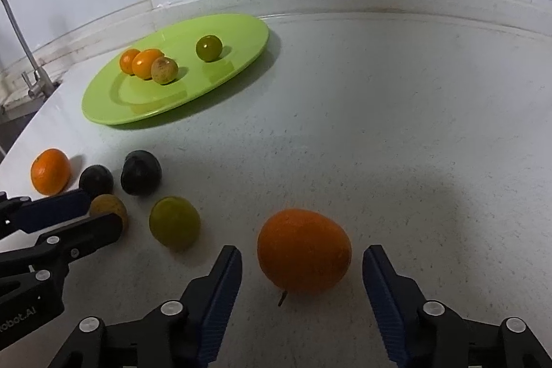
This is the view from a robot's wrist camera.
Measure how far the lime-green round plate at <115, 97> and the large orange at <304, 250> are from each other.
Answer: 269 mm
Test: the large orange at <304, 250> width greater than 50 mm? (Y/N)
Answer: N
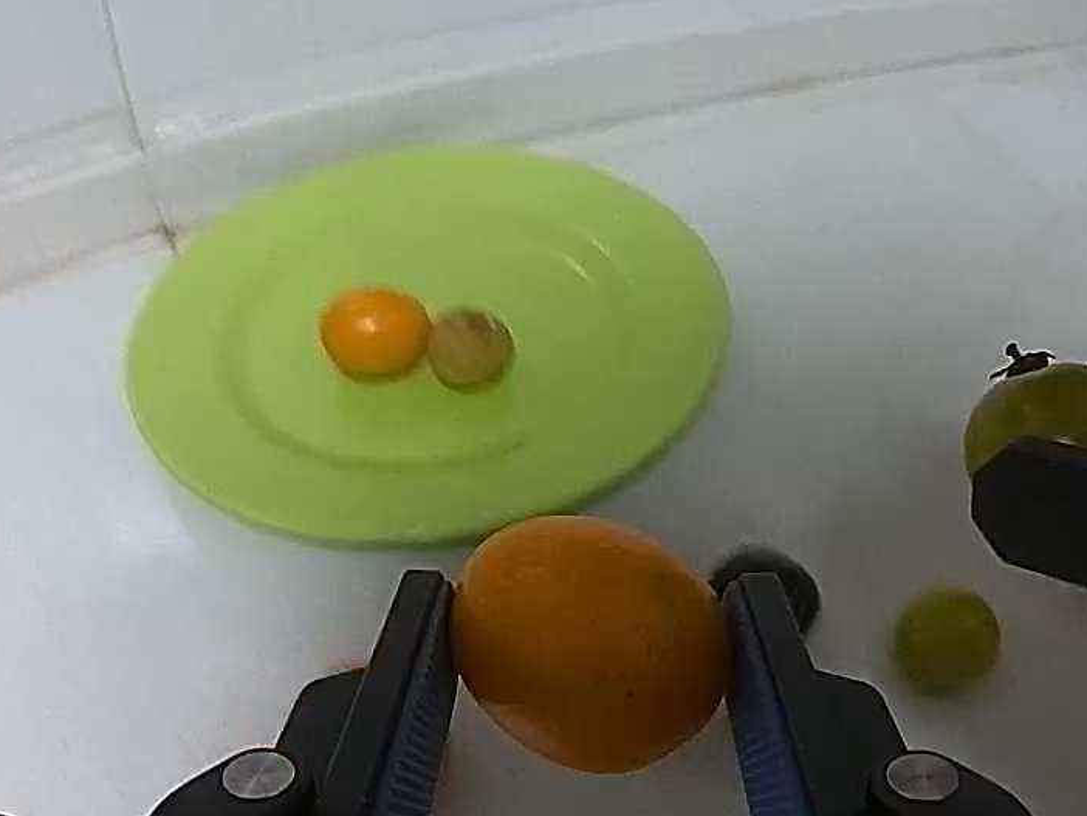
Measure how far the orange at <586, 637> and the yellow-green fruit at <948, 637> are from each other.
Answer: 162 mm
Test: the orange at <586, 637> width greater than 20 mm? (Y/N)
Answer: Y
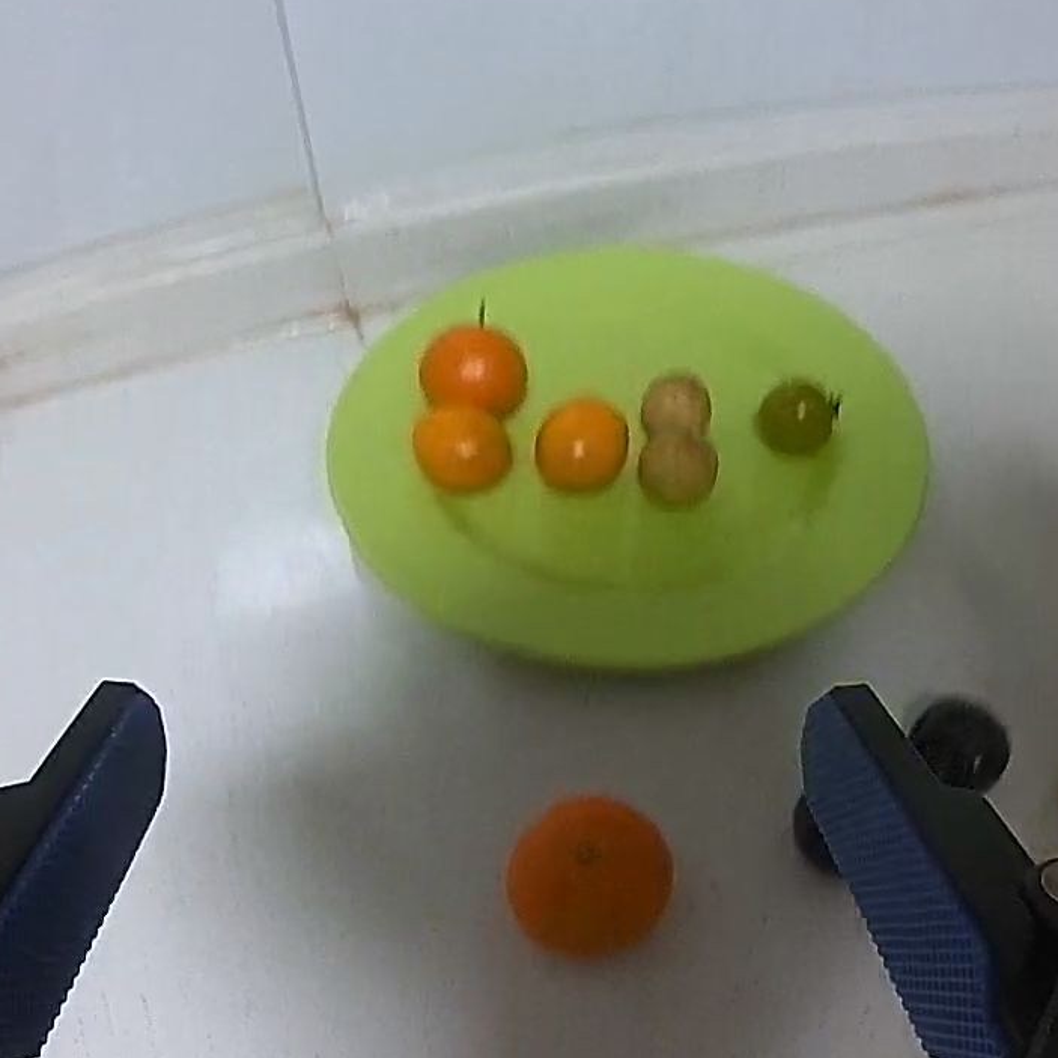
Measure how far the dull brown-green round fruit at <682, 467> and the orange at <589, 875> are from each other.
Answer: 144 mm
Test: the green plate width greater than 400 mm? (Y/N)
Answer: N
